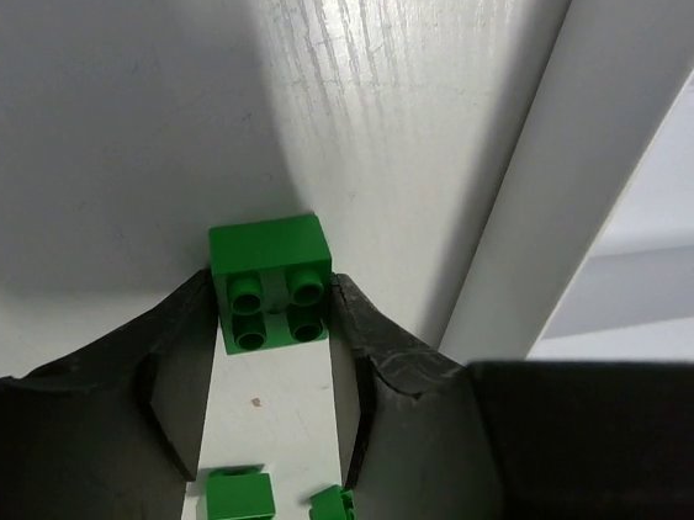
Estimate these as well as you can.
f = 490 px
In reality, the green square brick at <273, 264> is 0.031 m wide.
Seen from the camera, the green square brick at <273, 264> lies at a depth of 0.127 m.
